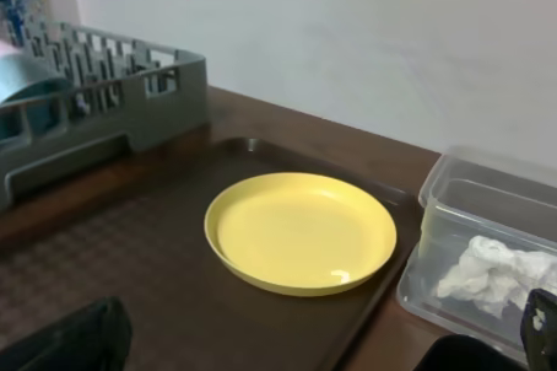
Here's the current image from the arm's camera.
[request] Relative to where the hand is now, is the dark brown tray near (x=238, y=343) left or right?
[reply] Left.
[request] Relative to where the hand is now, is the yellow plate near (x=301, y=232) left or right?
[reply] Left.
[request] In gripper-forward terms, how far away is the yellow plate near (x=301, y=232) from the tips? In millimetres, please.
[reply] ~270mm.
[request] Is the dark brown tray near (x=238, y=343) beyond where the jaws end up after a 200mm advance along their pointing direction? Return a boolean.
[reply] False
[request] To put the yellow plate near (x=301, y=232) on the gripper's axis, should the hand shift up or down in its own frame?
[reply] Down.
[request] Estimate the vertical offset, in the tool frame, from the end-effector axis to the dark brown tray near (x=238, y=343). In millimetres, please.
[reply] Down 153mm.
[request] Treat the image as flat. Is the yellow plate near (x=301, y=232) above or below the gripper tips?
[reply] Above.
